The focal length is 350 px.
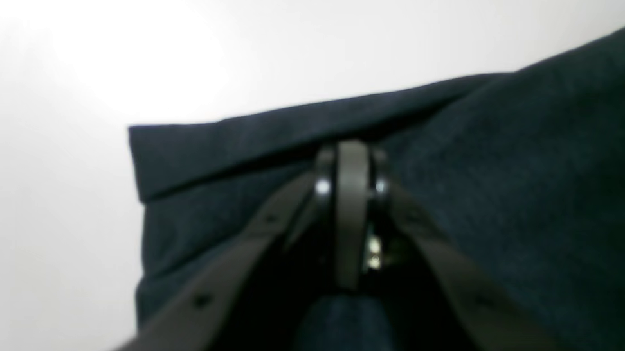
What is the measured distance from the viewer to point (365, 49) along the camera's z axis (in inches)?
5.95

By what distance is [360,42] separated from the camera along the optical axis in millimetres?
151

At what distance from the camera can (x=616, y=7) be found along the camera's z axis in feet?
0.52

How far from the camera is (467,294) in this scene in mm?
62

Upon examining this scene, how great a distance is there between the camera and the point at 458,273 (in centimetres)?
6.7

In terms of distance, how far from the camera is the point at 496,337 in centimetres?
5.2

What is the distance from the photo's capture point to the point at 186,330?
57mm
